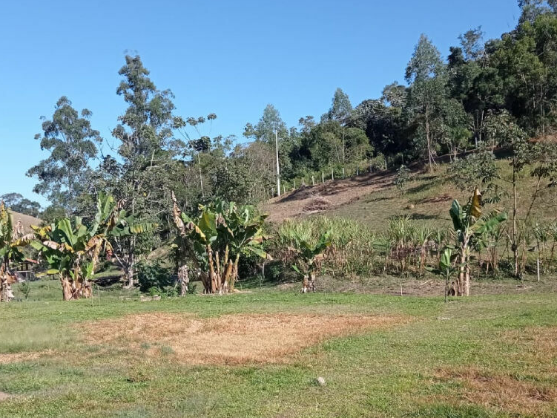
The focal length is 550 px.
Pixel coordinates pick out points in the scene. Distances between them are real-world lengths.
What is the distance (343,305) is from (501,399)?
9.35 metres

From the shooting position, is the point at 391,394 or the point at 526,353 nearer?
the point at 391,394

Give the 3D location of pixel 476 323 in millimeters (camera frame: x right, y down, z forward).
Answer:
(3674, 2124, 10387)

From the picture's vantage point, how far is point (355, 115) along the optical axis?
6437 centimetres

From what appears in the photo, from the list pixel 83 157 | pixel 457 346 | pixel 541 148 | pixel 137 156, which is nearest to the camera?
pixel 457 346

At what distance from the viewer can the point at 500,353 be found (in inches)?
299

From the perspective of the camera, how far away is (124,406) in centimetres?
600

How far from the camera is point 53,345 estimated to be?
9717 mm

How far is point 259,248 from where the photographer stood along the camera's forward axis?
2102cm

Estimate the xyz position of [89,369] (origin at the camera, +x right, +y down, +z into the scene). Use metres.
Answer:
(-2.71, 2.30, 7.85)

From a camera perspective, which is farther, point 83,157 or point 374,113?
point 374,113

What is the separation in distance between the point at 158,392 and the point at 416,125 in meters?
41.6

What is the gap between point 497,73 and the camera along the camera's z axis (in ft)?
131

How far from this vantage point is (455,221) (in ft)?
54.9

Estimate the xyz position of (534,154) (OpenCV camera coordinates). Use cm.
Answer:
(992, -213, 2184)

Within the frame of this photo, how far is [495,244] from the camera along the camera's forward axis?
19058mm

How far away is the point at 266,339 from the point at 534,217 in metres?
20.3

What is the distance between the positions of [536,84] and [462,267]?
2478cm

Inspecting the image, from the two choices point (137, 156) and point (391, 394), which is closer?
point (391, 394)

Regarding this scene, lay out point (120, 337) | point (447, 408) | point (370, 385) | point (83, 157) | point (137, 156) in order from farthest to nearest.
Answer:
point (83, 157) > point (137, 156) > point (120, 337) > point (370, 385) > point (447, 408)

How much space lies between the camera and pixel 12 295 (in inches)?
814

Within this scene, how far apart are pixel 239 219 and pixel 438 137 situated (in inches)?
1060

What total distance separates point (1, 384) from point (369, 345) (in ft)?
17.4
